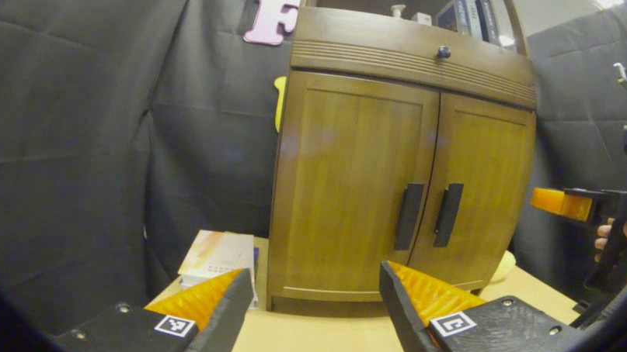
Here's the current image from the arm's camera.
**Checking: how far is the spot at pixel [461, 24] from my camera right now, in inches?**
19.6 in

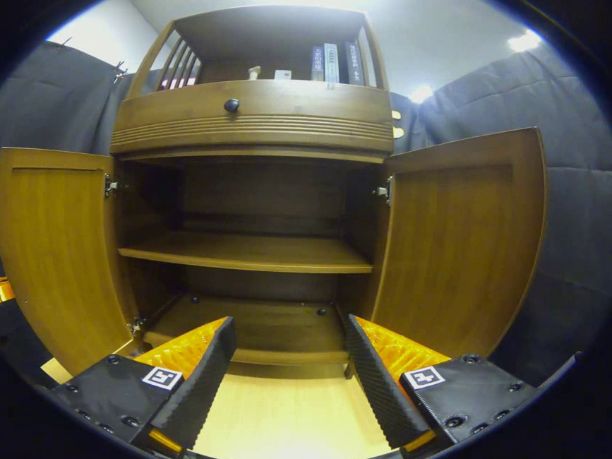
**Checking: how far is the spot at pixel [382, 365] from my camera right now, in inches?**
3.3 in

